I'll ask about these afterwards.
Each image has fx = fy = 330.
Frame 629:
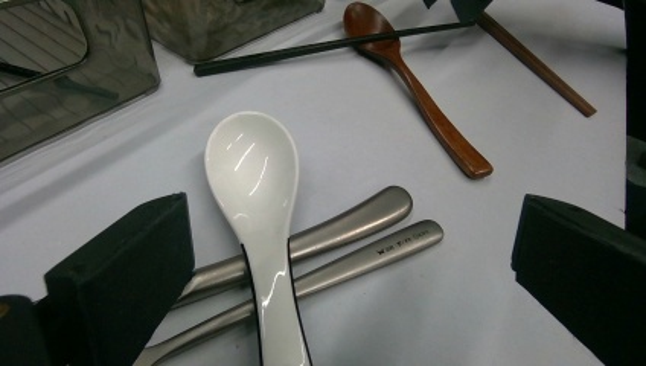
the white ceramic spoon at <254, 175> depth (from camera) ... 152 millimetres
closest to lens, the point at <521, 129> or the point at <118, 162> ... The point at <118, 162>
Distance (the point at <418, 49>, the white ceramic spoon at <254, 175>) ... 202 millimetres
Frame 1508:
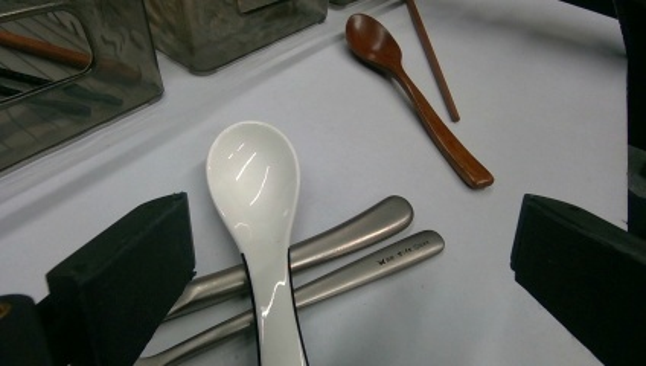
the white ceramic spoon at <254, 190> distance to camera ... 151 millimetres
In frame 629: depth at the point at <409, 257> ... 150 millimetres
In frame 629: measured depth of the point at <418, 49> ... 279 millimetres
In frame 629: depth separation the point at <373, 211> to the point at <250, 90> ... 52 millimetres
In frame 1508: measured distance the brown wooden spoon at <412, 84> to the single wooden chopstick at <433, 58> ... 66 millimetres
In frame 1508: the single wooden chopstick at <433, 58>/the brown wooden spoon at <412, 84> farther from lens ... The single wooden chopstick
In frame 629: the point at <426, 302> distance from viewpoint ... 138 millimetres
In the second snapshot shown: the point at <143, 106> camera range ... 192 millimetres
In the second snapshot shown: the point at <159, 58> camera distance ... 226 millimetres
